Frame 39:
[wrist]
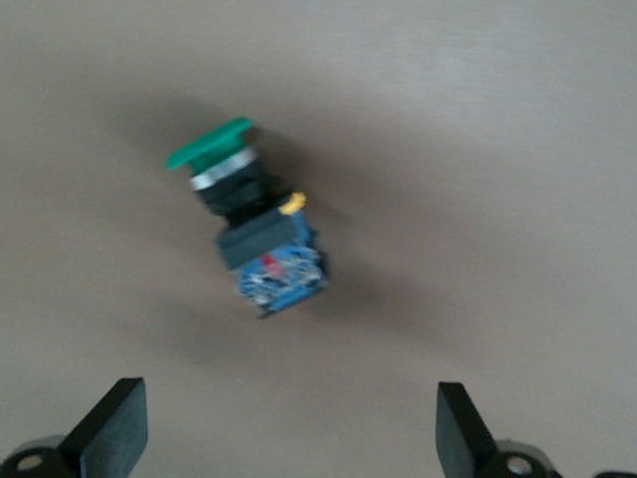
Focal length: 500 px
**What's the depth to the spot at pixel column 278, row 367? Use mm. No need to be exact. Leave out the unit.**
249

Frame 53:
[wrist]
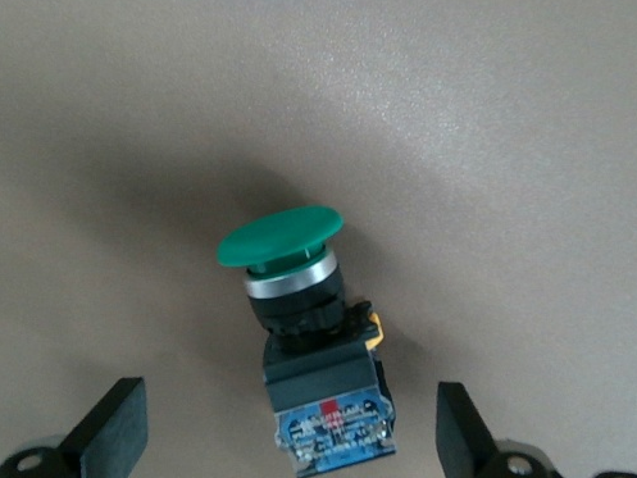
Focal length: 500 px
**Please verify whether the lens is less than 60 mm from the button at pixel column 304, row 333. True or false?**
false

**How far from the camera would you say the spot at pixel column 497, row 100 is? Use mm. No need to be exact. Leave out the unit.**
160

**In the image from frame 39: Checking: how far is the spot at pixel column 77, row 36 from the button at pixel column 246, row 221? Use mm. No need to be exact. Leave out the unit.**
112

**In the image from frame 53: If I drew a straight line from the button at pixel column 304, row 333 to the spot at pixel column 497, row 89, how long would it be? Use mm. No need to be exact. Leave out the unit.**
100

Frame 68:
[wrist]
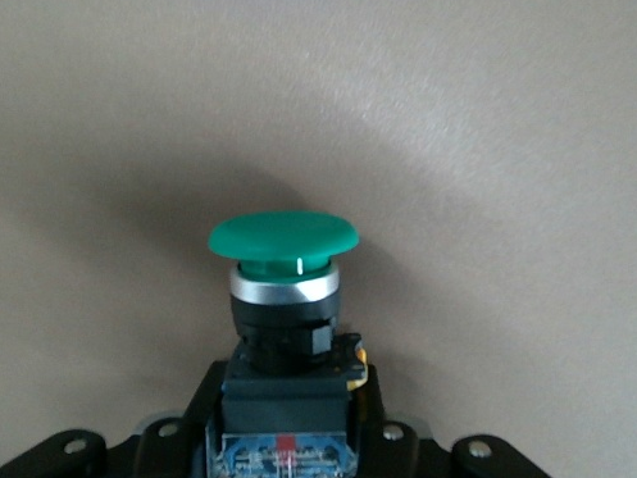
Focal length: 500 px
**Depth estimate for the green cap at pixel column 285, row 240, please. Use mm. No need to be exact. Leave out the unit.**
122

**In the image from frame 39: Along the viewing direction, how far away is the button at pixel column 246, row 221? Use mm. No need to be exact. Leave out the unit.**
201

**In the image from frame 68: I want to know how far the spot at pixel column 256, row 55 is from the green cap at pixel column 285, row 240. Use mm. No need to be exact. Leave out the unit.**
59

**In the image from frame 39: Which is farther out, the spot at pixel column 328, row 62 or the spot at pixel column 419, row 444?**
spot at pixel column 419, row 444

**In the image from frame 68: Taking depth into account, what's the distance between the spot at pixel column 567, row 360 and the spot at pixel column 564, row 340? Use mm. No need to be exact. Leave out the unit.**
7

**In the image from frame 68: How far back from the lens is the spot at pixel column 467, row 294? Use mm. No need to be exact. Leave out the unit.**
155

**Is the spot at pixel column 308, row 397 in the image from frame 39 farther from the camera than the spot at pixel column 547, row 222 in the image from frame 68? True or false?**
true

